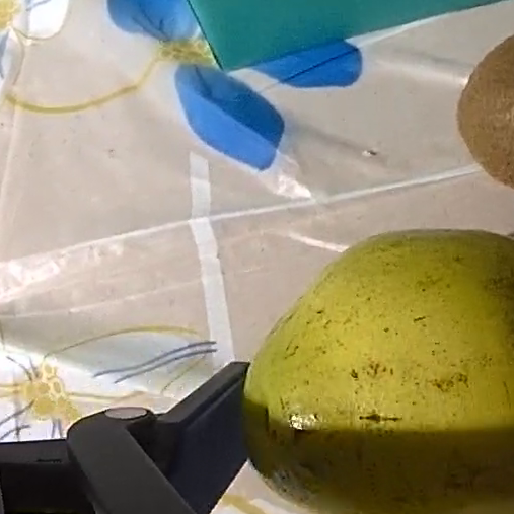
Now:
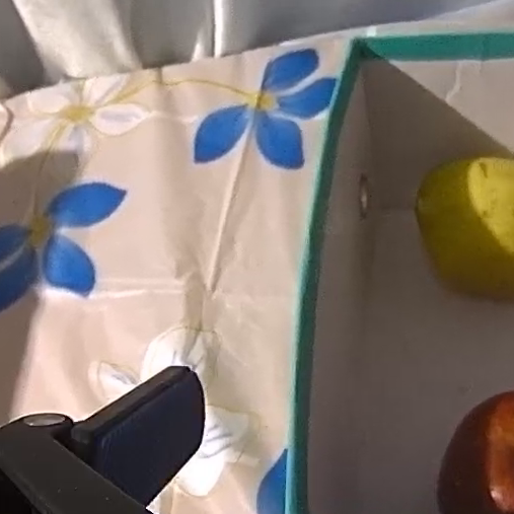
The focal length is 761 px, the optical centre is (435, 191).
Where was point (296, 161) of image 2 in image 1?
out of view
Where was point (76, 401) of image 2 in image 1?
out of view
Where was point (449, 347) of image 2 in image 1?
out of view
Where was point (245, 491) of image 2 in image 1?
[97, 9]
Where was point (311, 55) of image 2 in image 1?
out of view
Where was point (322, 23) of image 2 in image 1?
out of view
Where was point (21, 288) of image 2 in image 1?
out of view
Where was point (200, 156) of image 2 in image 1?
out of view
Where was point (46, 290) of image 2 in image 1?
out of view
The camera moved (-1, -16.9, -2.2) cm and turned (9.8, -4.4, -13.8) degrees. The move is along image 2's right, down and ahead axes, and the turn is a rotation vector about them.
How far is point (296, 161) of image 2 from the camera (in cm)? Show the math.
Same point in image 1: out of view, so can't triangulate
Depth: about 41.8 cm
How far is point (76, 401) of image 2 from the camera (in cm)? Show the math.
Same point in image 1: out of view, so can't triangulate
Depth: about 31.7 cm
